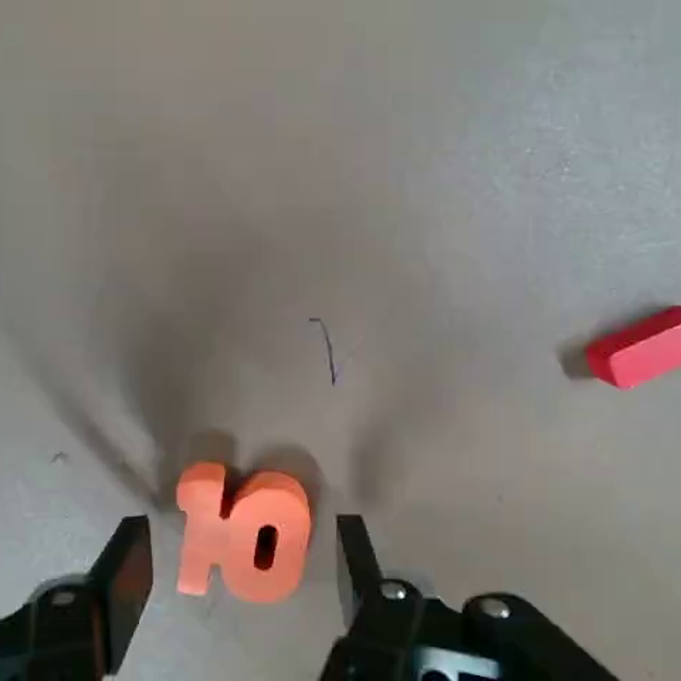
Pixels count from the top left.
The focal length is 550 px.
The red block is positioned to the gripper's right.
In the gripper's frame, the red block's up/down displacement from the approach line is 5.7 centimetres up.
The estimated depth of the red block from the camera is 15.0 centimetres.
